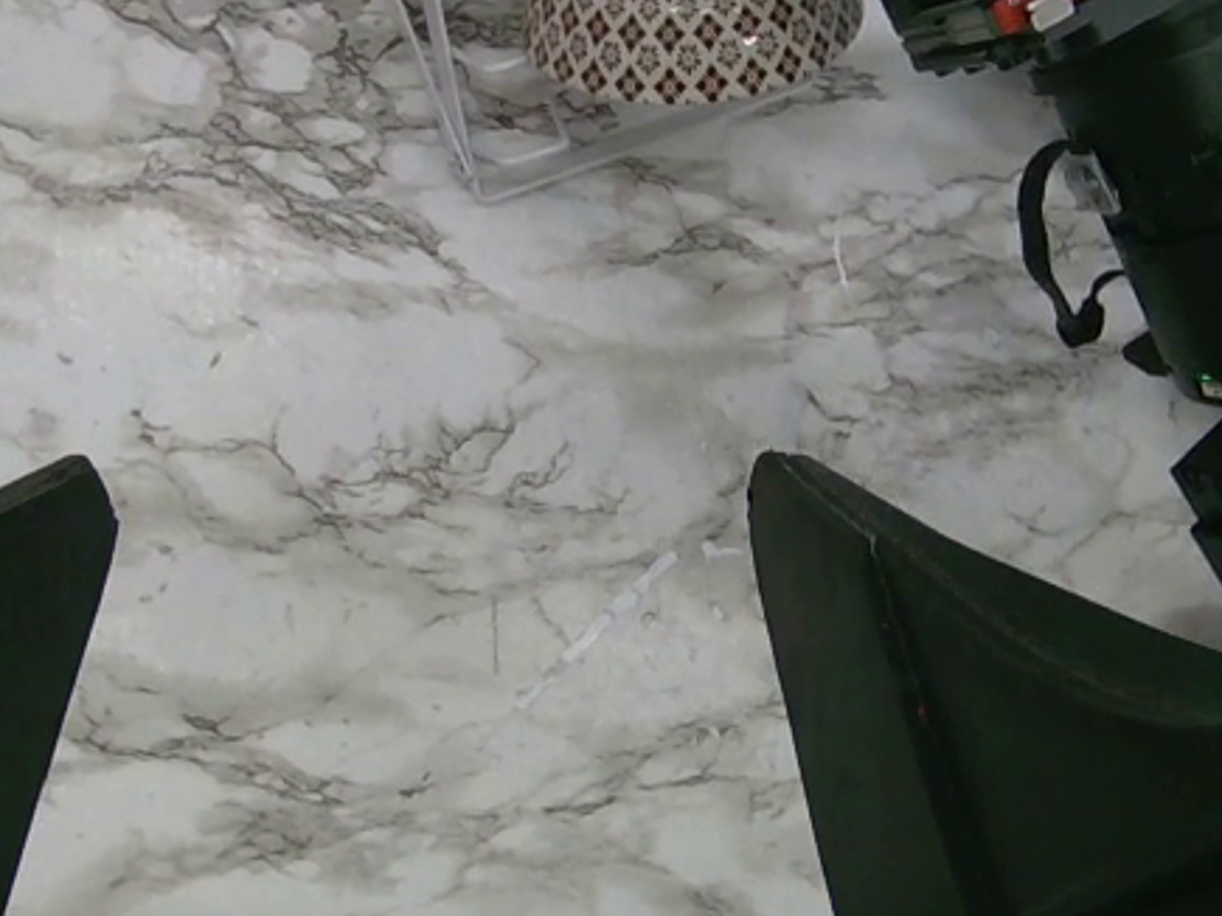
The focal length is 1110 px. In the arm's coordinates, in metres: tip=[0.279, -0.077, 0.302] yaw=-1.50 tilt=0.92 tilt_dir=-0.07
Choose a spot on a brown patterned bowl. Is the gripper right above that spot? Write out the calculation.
Brown patterned bowl: pixel (669, 1)
Where the gripper would land: (323, 411)
Offset right in the picture ≈ 0.094 m
Offset up in the picture ≈ 0.123 m
Picture right, in the arm's axes = (cos(yaw), sin(yaw)) = (cos(-1.50), sin(-1.50)) = (0.071, -0.997)
Picture up, in the arm's axes = (-sin(yaw), cos(yaw)) = (0.997, 0.071)
Move = offset right · picture right + offset up · picture up = 0.094 · (0.071, -0.997) + 0.123 · (0.997, 0.071) = (0.129, -0.085) m
Goal = tip + move = (0.279, -0.077) + (0.129, -0.085) = (0.408, -0.162) m
Distance to move = √(0.129² + (-0.085)²) = 0.154 m
Lined up (within 0.02 m)? 0.154 ≥ 0.02, so no
